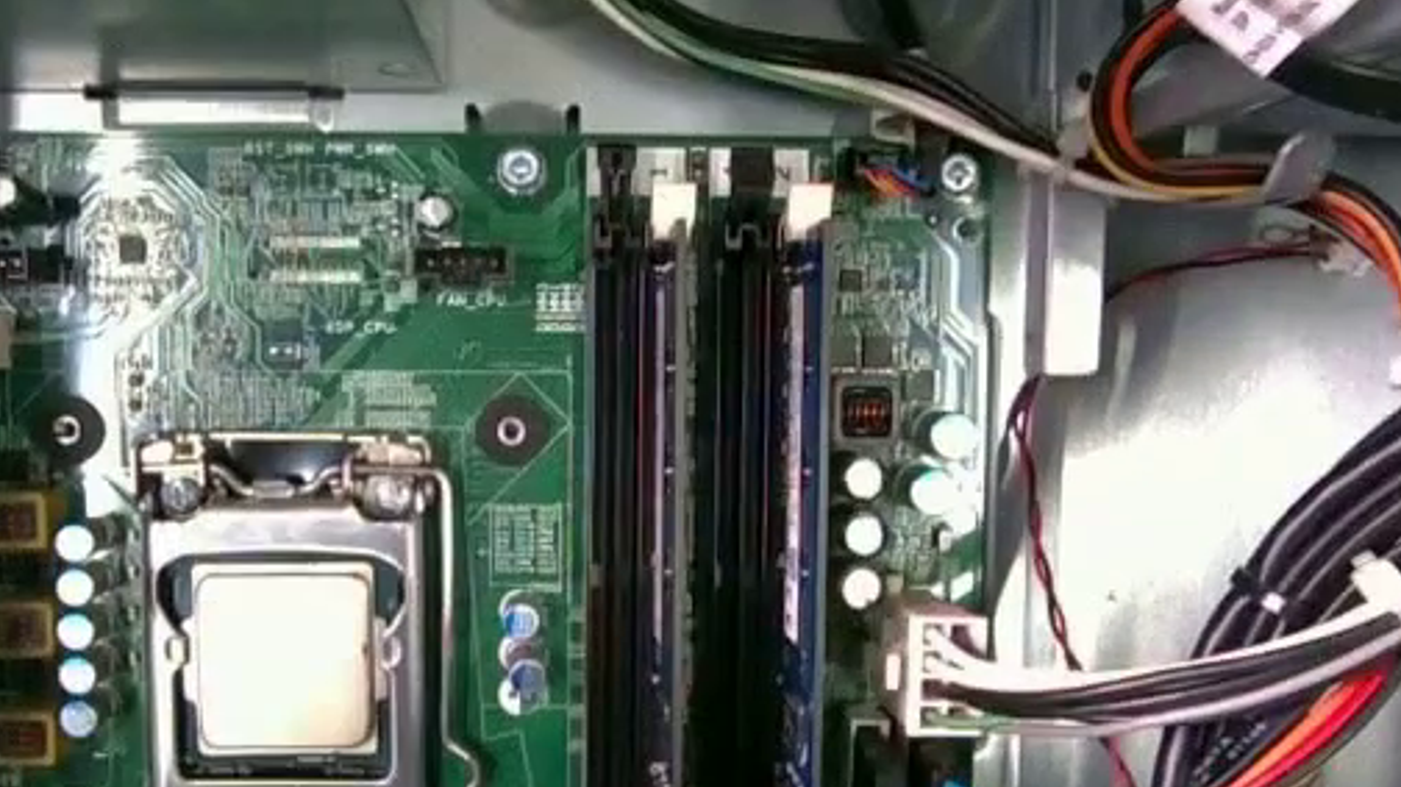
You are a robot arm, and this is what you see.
Relative to the camera, the silver square processor socket sits at a depth of 18.3 cm.
The physical width of the silver square processor socket comes out to 3.0 cm.
The z-distance from the camera to the green motherboard is 18.4 cm.
